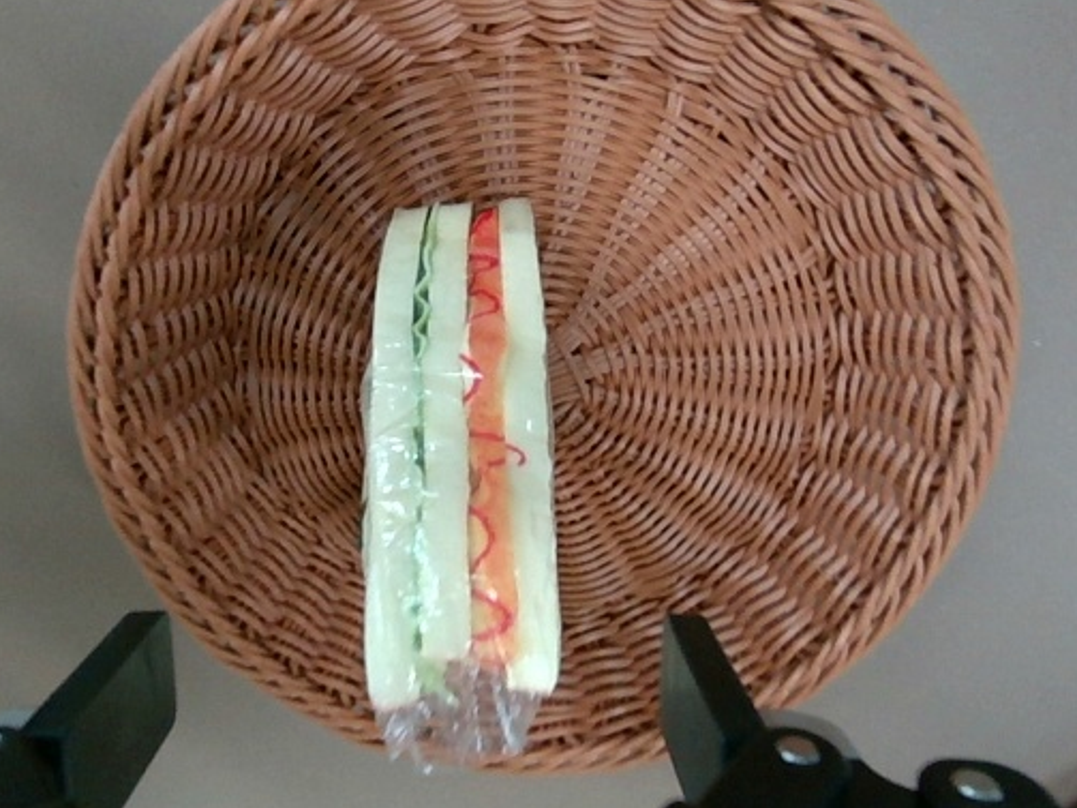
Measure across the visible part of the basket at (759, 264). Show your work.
Physical size ≈ 28.7 cm
Edges: (77, 256), (1007, 396)
Apparent size = √((1007 - 77)² + (396 - 256)²) = 940 px
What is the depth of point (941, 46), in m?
0.269
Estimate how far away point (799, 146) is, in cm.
26.6
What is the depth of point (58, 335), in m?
0.316
